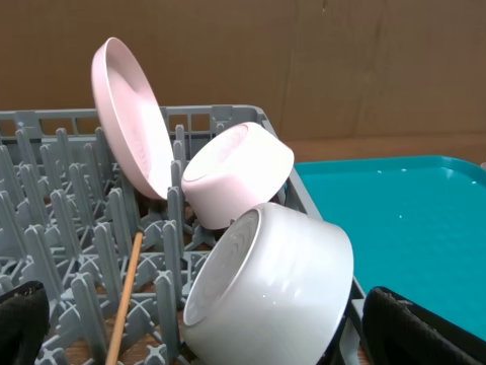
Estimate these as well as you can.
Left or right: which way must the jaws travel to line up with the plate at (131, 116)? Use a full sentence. Relative to the end effector, the plate at (131, 116) falls on the left.
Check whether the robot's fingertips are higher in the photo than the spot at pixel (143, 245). No.
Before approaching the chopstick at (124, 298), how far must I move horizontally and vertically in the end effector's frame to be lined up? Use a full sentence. The sideways and vertical offset from the gripper's axis to the chopstick at (124, 298) is 6.8 centimetres to the left and 12.8 centimetres down.
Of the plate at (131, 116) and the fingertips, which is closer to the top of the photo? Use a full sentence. The plate at (131, 116) is closer to the top edge than the fingertips.
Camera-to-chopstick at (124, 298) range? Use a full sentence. In this image, the depth of the chopstick at (124, 298) is roughly 26.6 centimetres.
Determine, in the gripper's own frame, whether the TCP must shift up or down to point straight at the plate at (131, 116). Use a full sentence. In the gripper frame, the vertical direction toward the plate at (131, 116) is down.
